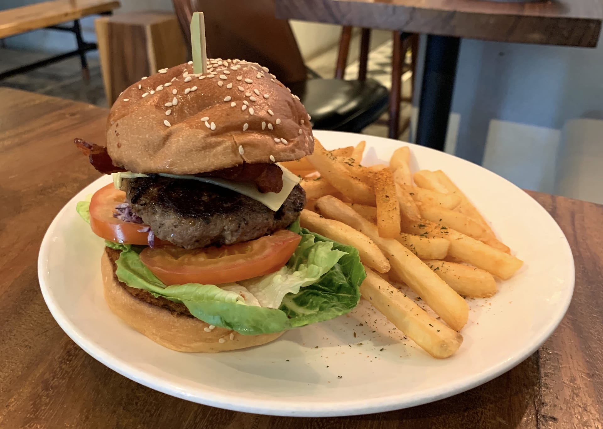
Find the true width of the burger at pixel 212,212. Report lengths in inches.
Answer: approximately 3.9 inches
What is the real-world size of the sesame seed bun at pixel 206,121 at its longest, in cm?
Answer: approximately 9.7 centimetres
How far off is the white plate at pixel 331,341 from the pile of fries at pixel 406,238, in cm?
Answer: approximately 7.4 centimetres
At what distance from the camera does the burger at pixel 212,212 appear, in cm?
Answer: approximately 29.1 centimetres
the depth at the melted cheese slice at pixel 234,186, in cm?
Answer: approximately 30.1 centimetres
